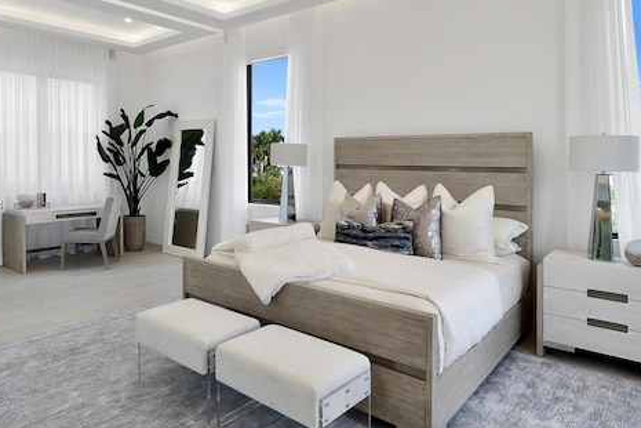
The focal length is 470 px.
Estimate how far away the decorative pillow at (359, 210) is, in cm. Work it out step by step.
Edge pixels: (340, 211), (378, 210)
Real size ≈ 30.0 cm
Apparent size = √((378 − 340)² + (211 − 210)²) = 38 px
Distance = focal length × real size ÷ apparent size = 470 × 30.0 ÷ 38 = 371.1 cm
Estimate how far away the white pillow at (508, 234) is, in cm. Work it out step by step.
Edge pixels: (503, 217), (503, 256)
Real size ≈ 28.0 cm
Apparent size = 256 − 217 = 39 px
Distance = focal length × real size ÷ apparent size = 470 × 28.0 ÷ 39 = 337.4 cm
